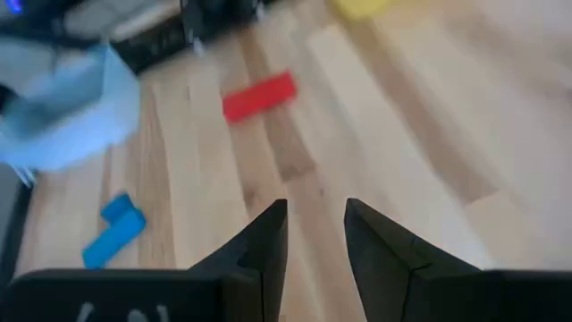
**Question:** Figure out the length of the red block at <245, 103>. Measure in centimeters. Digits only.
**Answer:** 9.1

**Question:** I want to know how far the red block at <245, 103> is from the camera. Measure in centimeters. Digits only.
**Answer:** 35.1

